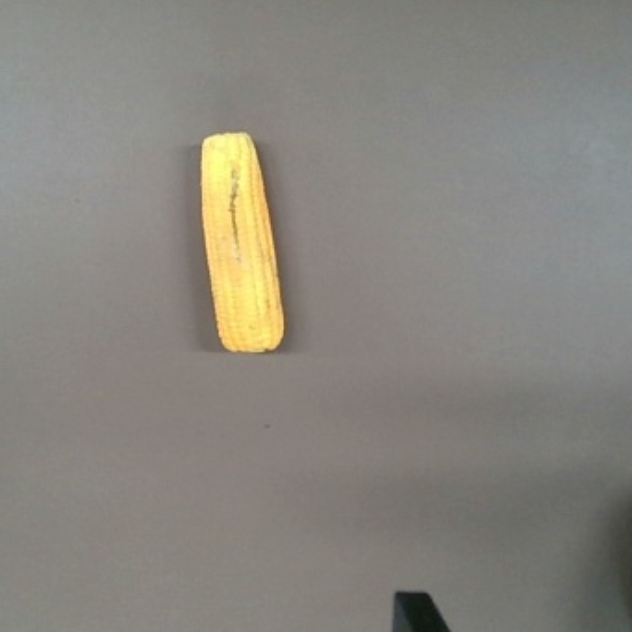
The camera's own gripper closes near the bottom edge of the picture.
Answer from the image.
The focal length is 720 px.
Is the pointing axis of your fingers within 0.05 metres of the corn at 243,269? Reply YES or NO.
NO.
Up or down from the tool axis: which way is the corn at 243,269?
It's up.
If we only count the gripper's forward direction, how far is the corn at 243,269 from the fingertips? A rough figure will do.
About 0.34 metres, forward only.
